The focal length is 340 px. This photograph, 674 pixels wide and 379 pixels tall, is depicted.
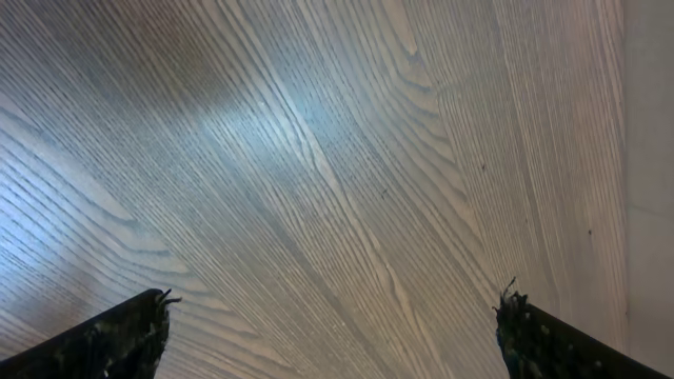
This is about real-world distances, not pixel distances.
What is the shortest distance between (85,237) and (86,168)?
0.190 feet

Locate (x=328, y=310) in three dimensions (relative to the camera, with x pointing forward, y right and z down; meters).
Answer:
(0.392, -0.012, 0.137)

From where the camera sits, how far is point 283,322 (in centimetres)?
37.5

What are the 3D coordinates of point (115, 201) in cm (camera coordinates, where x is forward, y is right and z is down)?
(26.8, -17.6, 0.9)

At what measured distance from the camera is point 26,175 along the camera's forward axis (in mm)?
240

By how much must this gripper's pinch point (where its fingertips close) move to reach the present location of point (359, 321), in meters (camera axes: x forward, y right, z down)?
(0.322, 0.027, 0.127)

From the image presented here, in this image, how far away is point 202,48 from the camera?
0.250 meters

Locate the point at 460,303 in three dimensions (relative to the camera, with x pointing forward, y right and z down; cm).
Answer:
(47.7, 17.1, 15.9)

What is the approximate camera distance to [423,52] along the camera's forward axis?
0.314m

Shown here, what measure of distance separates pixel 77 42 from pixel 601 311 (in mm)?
862

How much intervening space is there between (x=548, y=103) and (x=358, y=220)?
0.858ft

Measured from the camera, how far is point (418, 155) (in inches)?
13.98

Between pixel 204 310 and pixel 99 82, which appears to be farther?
pixel 204 310

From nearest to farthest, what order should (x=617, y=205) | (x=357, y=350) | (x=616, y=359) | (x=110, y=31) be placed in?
(x=616, y=359), (x=110, y=31), (x=357, y=350), (x=617, y=205)

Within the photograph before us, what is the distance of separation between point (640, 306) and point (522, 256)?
37.9 cm

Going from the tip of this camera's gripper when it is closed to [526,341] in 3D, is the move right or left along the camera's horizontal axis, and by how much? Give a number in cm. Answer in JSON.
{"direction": "right", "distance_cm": 4.6}

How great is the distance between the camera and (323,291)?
1.242 ft

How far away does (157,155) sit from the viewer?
0.266 metres

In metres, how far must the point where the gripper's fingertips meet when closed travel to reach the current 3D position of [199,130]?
0.221

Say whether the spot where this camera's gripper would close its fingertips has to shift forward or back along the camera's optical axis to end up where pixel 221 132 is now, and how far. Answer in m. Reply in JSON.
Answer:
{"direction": "forward", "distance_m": 0.181}

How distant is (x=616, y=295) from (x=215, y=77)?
0.785 metres

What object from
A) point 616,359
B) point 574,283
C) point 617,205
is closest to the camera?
point 616,359

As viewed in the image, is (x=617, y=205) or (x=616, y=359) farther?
(x=617, y=205)

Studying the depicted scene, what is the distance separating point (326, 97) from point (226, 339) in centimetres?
26.6

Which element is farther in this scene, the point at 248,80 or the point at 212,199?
the point at 212,199

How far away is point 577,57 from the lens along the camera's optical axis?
38.4 centimetres

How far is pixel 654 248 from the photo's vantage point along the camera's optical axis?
21.46 inches
